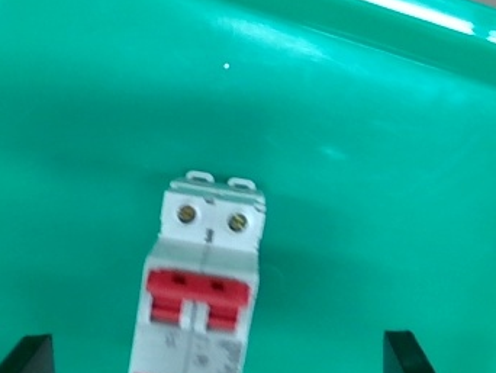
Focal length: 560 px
How far ahead of your fingertips is the green tray at (31, 41), counting only the way the gripper faces?
0.075 m

What planar nudge makes the fingers point straight at the green tray at (31, 41)?
Left: 0.080 m, then up: 0.091 m

In the approach direction, what's the distance between the fingertips and the breaker at (199, 288)?
0.008 m

Need to align with the breaker at (199, 288): what's my horizontal and vertical correction?
Left: 0.006 m, then up: 0.014 m

